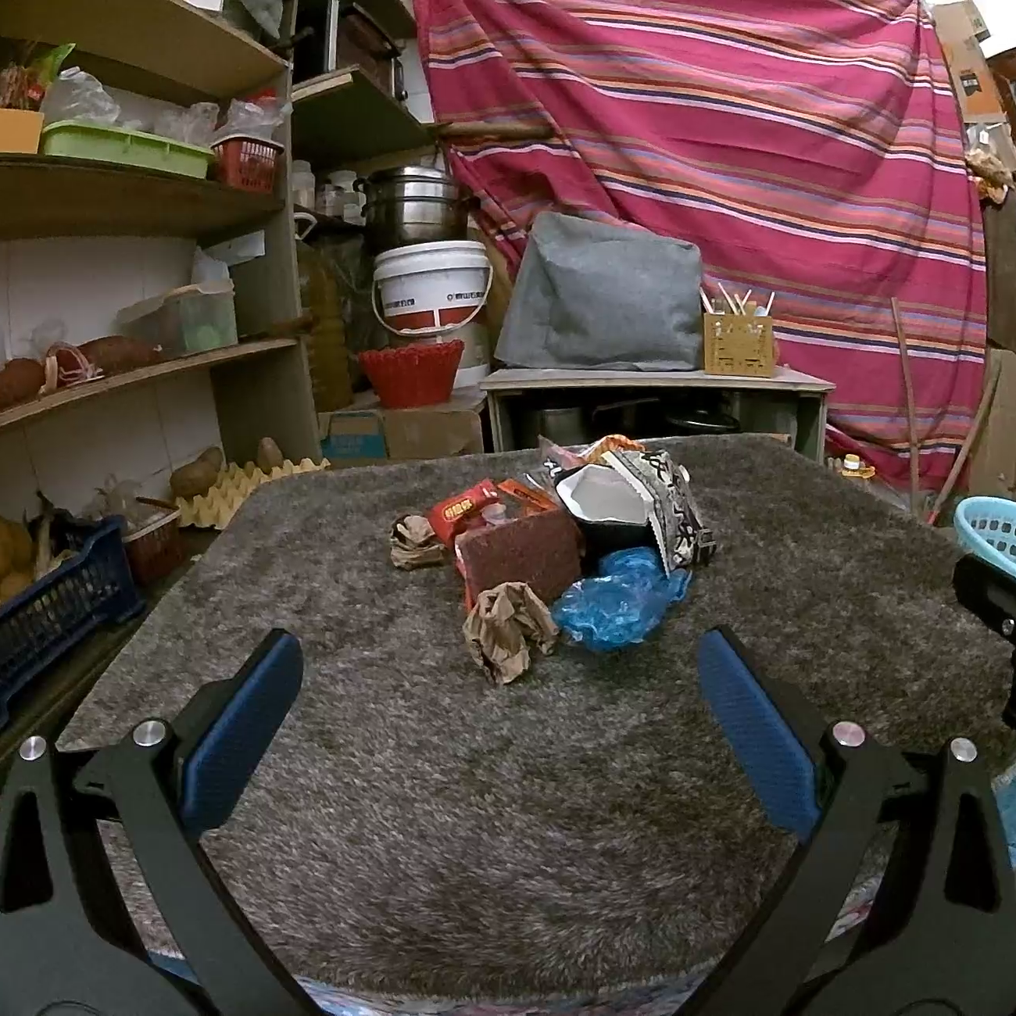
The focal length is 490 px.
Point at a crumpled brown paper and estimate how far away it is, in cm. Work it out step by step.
Position in the image: (509, 630)
Edge pixels: (478, 594), (531, 657)
Span in pixels = √((531 - 478)² + (657 - 594)²) = 82 px
Physical span ≈ 4.6 cm
Distance from the camera = focal length × physical span / span in pixels = 490 × 4.6 / 82 = 27.5 cm
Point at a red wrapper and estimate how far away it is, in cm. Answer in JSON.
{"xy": [463, 510], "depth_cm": 31.8}
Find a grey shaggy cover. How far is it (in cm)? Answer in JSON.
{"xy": [420, 782], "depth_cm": 19.6}
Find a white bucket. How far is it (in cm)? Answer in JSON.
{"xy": [431, 286], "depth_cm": 107.6}
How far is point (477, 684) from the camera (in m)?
0.26
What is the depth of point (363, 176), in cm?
118.7
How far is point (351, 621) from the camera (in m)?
0.32
